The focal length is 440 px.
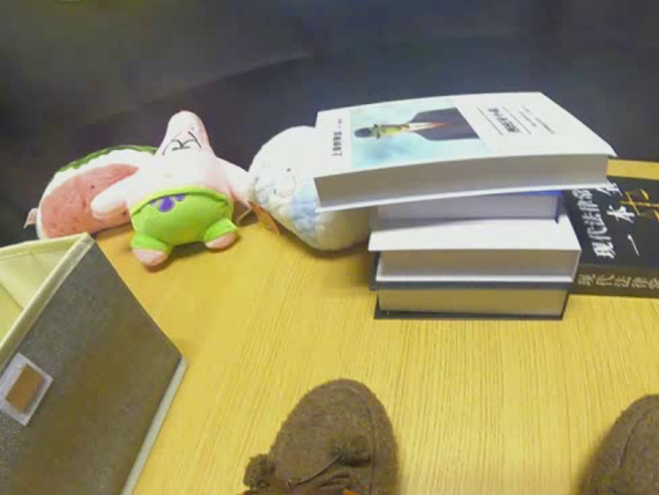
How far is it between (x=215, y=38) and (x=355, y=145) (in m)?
0.394

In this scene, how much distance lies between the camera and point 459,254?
1.097ft

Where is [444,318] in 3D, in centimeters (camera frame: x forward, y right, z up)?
(36.3, 9.9, -6.6)

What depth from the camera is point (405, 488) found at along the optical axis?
24.2 centimetres

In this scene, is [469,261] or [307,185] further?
[307,185]

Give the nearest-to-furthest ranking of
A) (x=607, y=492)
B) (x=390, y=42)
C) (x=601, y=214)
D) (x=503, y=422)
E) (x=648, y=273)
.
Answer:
(x=607, y=492) < (x=503, y=422) < (x=648, y=273) < (x=601, y=214) < (x=390, y=42)

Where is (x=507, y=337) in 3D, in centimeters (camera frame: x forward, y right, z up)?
(33.0, 14.4, -7.7)

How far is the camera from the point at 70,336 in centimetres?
25.4

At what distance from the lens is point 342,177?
32.7cm

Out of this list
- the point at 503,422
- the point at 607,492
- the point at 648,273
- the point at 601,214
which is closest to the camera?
the point at 607,492

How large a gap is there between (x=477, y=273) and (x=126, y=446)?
32.0cm

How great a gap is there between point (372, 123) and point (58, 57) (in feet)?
2.024

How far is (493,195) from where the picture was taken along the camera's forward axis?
0.329 m

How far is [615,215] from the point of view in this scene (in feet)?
1.264

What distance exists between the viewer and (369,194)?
13.23 inches

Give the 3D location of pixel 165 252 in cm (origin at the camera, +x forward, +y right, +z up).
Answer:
(52.5, -20.2, -0.2)

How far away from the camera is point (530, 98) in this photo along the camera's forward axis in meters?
0.427

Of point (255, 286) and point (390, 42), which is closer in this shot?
point (255, 286)

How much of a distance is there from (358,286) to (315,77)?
381mm

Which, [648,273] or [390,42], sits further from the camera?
[390,42]

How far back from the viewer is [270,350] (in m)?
0.376

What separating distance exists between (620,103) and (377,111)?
396mm

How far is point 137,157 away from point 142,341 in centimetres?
38.8
